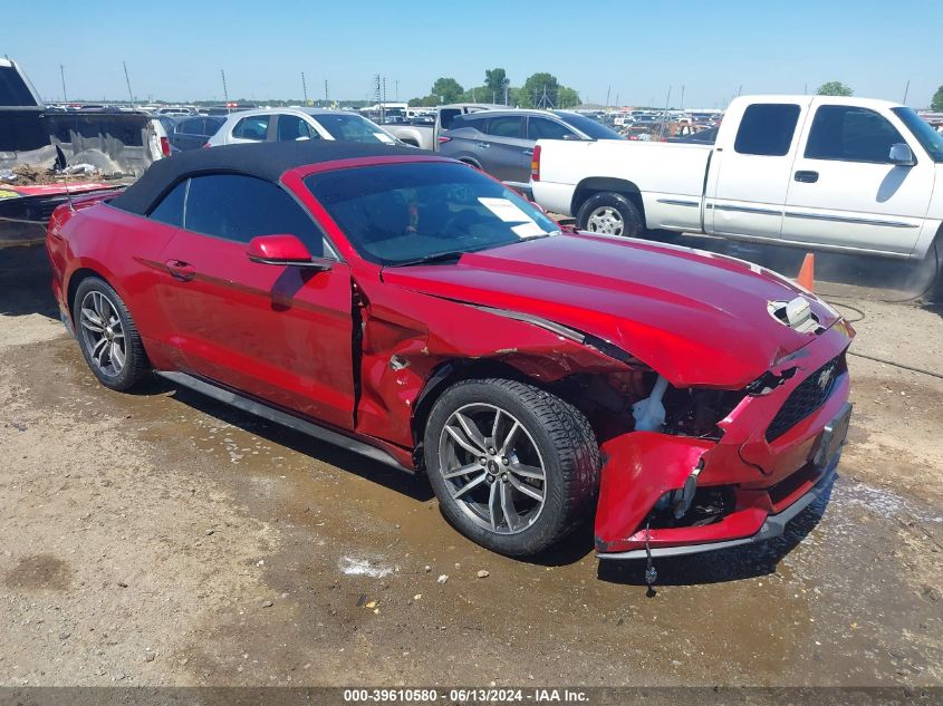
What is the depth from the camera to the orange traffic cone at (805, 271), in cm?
510.2
